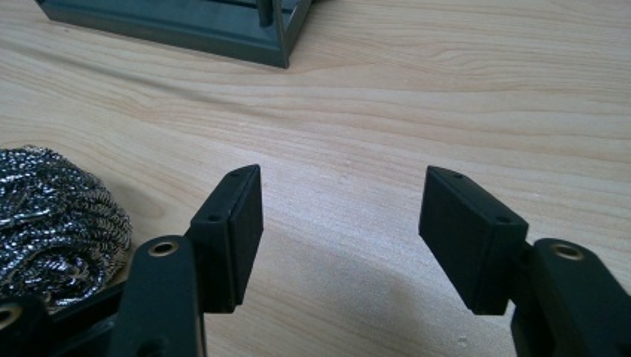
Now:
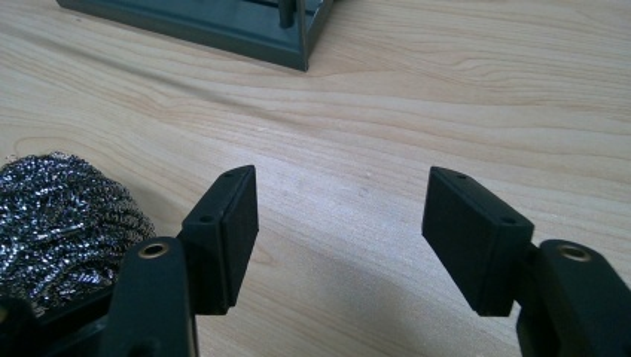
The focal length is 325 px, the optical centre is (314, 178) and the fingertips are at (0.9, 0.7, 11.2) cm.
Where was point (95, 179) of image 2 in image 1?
[66, 168]
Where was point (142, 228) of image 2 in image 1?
[114, 217]
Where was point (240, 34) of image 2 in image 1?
[221, 36]
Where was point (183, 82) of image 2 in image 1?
[166, 84]
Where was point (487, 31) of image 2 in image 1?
[464, 24]
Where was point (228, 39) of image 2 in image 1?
[210, 41]
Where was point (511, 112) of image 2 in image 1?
[489, 97]
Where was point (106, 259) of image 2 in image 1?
[74, 246]
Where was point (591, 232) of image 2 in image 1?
[573, 209]
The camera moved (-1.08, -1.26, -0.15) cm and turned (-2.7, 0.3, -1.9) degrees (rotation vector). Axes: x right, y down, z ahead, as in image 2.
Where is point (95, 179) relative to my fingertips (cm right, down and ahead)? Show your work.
Match in image 1: (66, 168)
Lens distortion: small
Corrected for the turn = (66, 168) rotated by (2.7, -0.3, 1.9) degrees = (63, 144)
Disparity in y = 144 - 179 = -35 px
Pixels from centre = 144 - 178 = -34 px
Depth = (focal length * move down - pixels from centre * move ahead) / disparity = (325 * (-1.26) - (-34) * (-0.15)) / (-35) = (-409.5 - 5.1) / (-35) = -414.6 / (-35) = 11.8 cm
Right of the camera = (x - centre x) * depth / focal length = (95 - 314) * 11.8 / 325 = -8.0 cm
Down from the camera = (y - centre y) * depth / focal length = (179 - 178) * 11.8 / 325 = 0.0 cm
Offset = (right, down, depth) - fingertips = (-8.0, 0.0, 11.8) - (0.9, 0.7, 11.2) = (-8.9, -0.7, 0.6) cm
Would closing now pinch that exact spot? no
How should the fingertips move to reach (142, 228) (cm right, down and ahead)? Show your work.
Match in image 1: (114, 217)
Lens distortion: small
Corrected for the turn = (114, 217) rotated by (2.7, -0.3, 1.9) degrees = (112, 195)
Disparity in y = 195 - 228 = -33 px
Pixels from centre = 195 - 178 = 17 px
Depth = (focal length * move down - pixels from centre * move ahead) / disparity = (325 * (-1.26) - 17 * (-0.15)) / (-33) = (-409.5 - (-2.55)) / (-33) = -406.95 / (-33) = 12.3 cm
Right of the camera = (x - centre x) * depth / focal length = (142 - 314) * 12.3 / 325 = -6.5 cm
Down from the camera = (y - centre y) * depth / focal length = (228 - 178) * 12.3 / 325 = 1.9 cm
Offset = (right, down, depth) - fingertips = (-6.5, 1.9, 12.3) - (0.9, 0.7, 11.2) = (-7.4, 1.2, 1.1) cm
Would closing now pinch that exact spot? no
